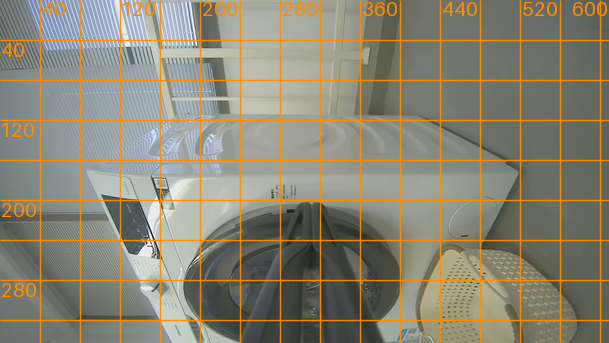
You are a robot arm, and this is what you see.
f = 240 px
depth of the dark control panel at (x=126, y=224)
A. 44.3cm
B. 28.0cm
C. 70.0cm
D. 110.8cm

A. 44.3cm

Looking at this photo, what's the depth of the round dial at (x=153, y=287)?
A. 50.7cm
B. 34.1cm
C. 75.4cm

A. 50.7cm

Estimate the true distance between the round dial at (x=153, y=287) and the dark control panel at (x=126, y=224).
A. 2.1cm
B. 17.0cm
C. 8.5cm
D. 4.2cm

B. 17.0cm

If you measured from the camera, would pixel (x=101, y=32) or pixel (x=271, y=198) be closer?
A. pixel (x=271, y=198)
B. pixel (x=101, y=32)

A. pixel (x=271, y=198)

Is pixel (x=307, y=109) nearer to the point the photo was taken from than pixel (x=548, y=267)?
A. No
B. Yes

A. No

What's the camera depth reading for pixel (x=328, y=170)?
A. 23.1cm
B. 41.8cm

B. 41.8cm

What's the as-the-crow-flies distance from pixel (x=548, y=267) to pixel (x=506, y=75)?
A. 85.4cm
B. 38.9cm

B. 38.9cm

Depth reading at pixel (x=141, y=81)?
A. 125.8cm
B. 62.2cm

A. 125.8cm

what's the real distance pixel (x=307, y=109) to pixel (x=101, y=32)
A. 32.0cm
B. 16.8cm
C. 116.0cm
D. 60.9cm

C. 116.0cm

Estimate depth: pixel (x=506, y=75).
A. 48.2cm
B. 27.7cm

A. 48.2cm

